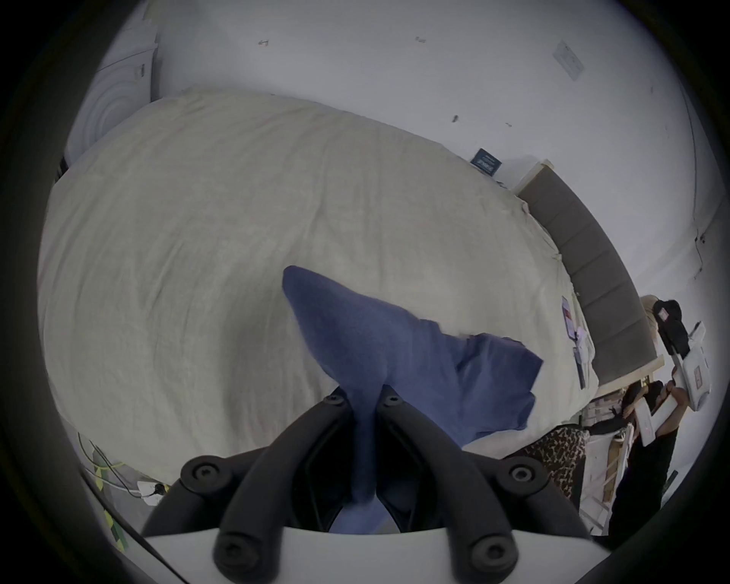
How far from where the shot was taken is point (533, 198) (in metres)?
0.88

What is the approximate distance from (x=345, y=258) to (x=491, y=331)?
29.3 centimetres

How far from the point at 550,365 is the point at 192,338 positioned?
2.302 ft

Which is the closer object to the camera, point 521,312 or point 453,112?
point 521,312

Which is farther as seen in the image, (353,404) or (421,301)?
(421,301)

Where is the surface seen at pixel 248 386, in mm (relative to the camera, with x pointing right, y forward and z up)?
(-116, 180, -93)

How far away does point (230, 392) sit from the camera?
17.0 cm

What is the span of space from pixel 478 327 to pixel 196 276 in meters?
0.43

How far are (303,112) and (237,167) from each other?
1.509ft

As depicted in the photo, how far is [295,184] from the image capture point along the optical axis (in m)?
0.33

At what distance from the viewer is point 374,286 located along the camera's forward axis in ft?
0.96

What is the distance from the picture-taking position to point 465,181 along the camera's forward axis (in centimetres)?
69.6

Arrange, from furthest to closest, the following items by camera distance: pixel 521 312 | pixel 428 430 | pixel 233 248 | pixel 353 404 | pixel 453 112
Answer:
1. pixel 453 112
2. pixel 521 312
3. pixel 233 248
4. pixel 353 404
5. pixel 428 430

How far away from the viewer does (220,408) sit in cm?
15.9

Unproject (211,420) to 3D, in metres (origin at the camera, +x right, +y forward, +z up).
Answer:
(-0.150, 0.149, -0.124)

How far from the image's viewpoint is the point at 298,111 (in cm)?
53.7

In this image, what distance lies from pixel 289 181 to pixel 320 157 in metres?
0.13

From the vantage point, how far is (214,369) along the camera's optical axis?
0.568 feet

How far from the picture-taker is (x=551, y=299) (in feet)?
1.74

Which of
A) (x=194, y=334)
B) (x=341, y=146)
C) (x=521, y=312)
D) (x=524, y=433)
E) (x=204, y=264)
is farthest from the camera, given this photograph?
(x=341, y=146)

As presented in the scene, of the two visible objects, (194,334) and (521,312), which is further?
(521,312)

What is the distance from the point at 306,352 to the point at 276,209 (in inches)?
8.40

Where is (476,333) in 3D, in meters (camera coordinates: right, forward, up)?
(0.191, 0.336, -0.070)
